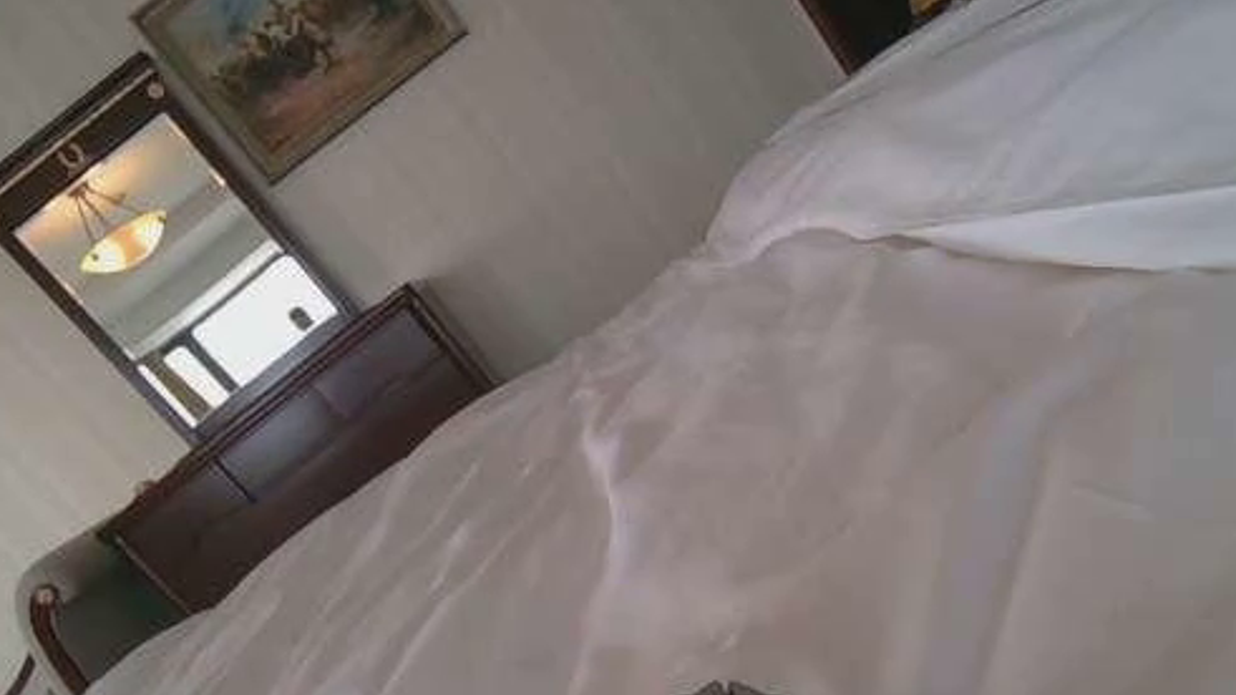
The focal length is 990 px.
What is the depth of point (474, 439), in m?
1.144
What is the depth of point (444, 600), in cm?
58.4
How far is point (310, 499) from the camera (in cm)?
282.1
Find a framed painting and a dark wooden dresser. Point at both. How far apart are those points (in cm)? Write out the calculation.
Framed painting: pixel (313, 13), depth ≈ 294.8 cm
Dark wooden dresser: pixel (391, 376), depth ≈ 279.0 cm
Difference across the image ≈ 115.1 cm
Depth difference = 294.8 - 279.0 = 15.8 cm
Distance = sqrt(difference across the image^2 + depth difference^2) = sqrt(115.1^2 + 15.8^2) = 116.2 cm
